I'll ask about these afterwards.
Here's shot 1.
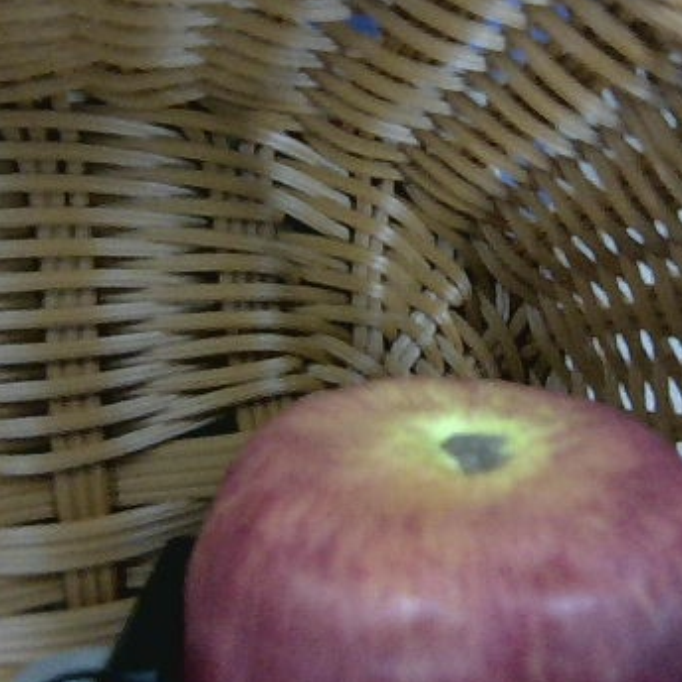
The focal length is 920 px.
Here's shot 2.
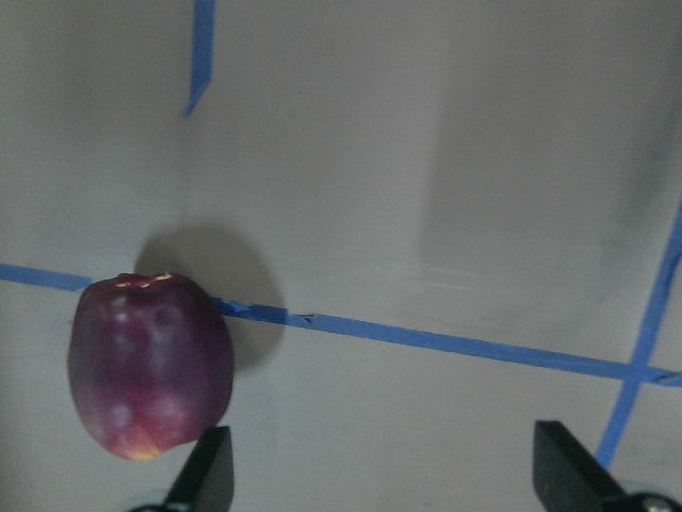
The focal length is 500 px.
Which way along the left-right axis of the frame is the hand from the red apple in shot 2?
right
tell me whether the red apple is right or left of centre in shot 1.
right
